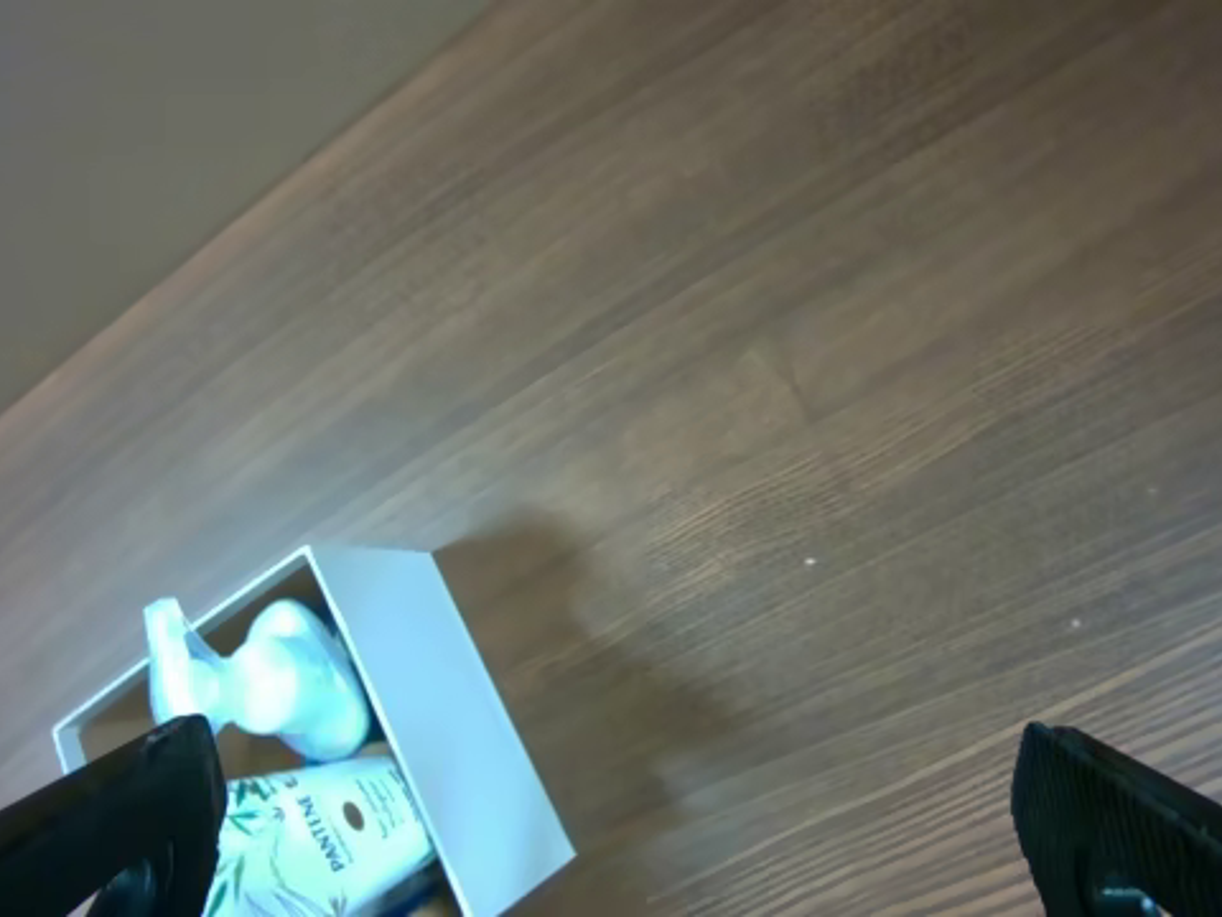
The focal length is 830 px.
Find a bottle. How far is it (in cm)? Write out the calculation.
Position in the image: (281, 689)
Opposite edges: (151, 680), (355, 680)
Span in the image = 355 - 151 = 204 px
Actual span: about 8.2 cm
Distance from the camera = focal length * actual span / span in the image = 830 * 8.2 / 204 = 33.4 cm
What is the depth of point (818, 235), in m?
0.433
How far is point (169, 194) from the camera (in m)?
0.534
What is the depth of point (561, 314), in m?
0.477
